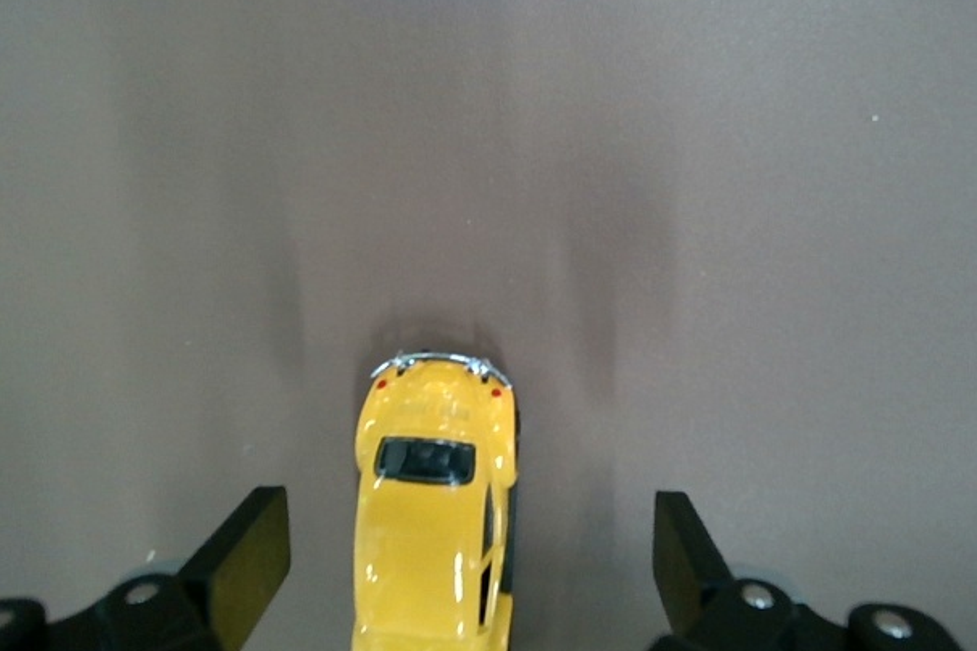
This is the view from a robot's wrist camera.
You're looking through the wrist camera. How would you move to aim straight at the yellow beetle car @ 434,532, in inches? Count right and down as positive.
-0.4, 0.1
